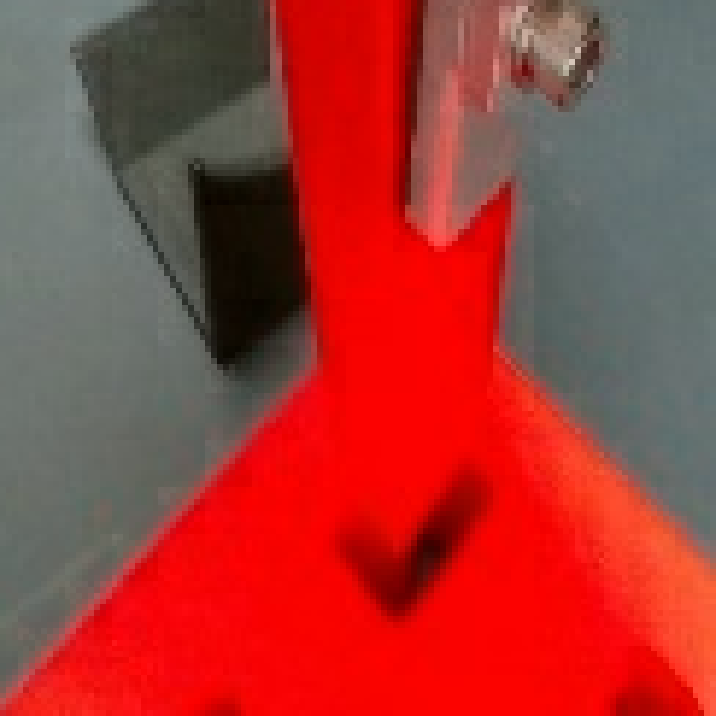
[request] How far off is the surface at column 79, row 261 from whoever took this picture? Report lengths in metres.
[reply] 0.340 metres
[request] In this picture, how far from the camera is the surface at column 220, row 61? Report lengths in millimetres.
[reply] 363 millimetres
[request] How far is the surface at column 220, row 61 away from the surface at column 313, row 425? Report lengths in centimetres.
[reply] 15.5 centimetres
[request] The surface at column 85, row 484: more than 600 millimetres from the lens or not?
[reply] no
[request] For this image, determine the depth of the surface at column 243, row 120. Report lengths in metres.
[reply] 0.364 metres
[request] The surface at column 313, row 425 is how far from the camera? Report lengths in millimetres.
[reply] 256 millimetres
